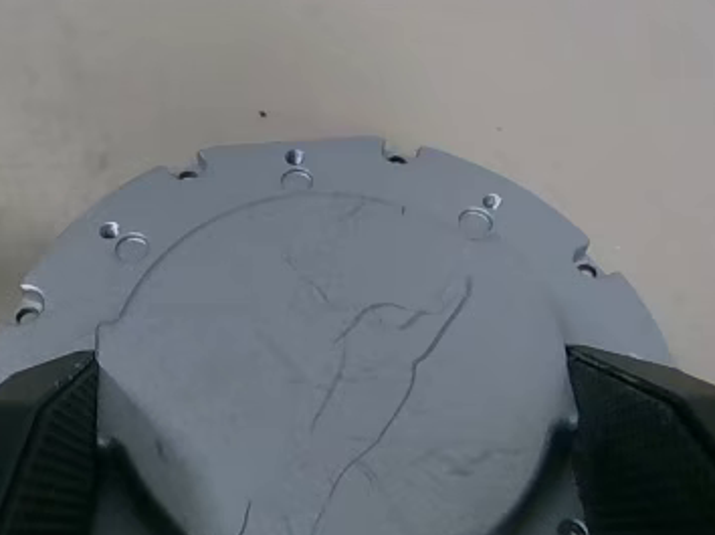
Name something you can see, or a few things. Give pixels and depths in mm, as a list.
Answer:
- lid (326, 410): 91 mm

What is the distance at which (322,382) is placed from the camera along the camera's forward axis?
93mm

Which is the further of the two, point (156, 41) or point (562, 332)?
point (156, 41)

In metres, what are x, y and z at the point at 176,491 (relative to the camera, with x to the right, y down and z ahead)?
(-0.019, 0.024, 0.084)

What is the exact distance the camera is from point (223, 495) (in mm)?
84

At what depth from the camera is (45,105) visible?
6.38 inches

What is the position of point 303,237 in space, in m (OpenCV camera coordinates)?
(-0.007, -0.004, 0.104)

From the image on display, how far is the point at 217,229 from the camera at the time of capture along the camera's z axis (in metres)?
0.103

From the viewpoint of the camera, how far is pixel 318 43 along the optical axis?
17.9 centimetres

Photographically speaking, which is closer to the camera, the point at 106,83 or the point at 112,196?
the point at 112,196

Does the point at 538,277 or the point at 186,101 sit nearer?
the point at 538,277

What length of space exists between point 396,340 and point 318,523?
2.4 cm

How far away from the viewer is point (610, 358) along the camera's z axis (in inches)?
3.73

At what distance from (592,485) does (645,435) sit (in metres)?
0.012

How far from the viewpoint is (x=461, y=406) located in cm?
9.3

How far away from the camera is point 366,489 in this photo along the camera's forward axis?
3.39 inches

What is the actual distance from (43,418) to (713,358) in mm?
110

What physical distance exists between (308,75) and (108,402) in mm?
104
